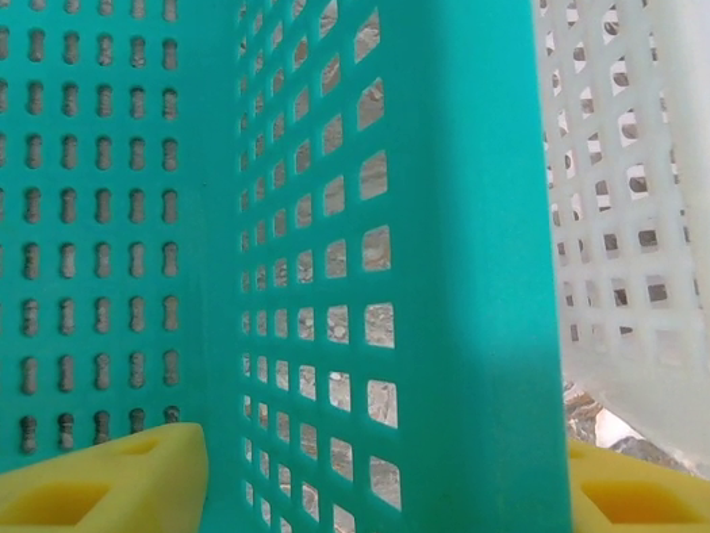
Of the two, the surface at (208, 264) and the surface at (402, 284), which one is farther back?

the surface at (208, 264)

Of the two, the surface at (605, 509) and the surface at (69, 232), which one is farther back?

the surface at (69, 232)

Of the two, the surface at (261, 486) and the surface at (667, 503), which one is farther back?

the surface at (261, 486)

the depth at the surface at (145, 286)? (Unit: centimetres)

15.2 centimeters

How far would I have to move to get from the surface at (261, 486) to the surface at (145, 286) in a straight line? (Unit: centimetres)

6.5 centimeters

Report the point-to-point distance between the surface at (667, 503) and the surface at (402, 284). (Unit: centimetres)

4.5 centimeters

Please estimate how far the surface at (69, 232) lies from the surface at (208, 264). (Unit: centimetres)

4.0 centimeters

